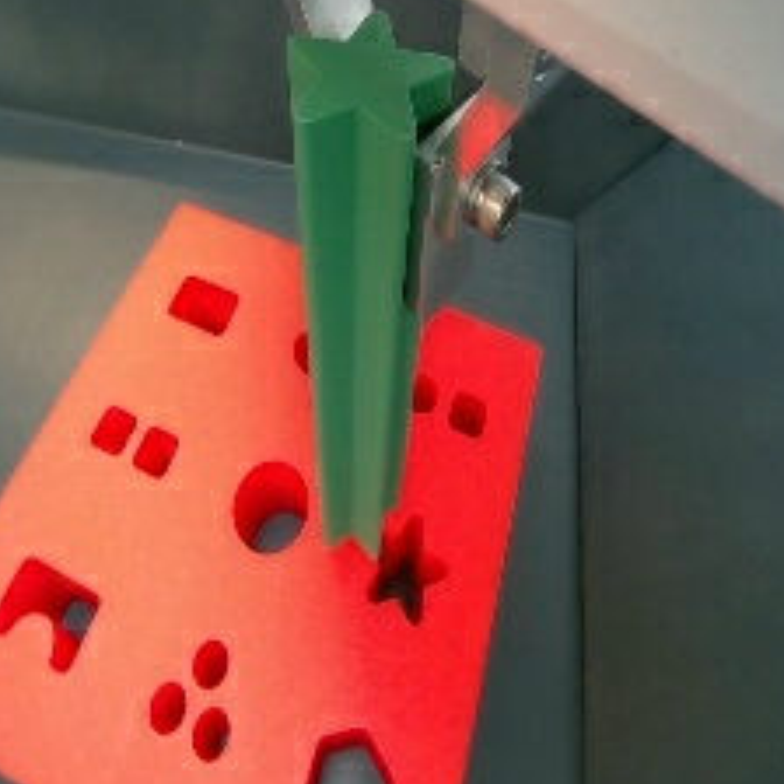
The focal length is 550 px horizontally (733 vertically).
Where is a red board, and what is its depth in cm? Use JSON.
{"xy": [120, 621], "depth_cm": 23.5}
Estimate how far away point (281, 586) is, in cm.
24.3
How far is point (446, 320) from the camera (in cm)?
30.8
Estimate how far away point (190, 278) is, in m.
0.317
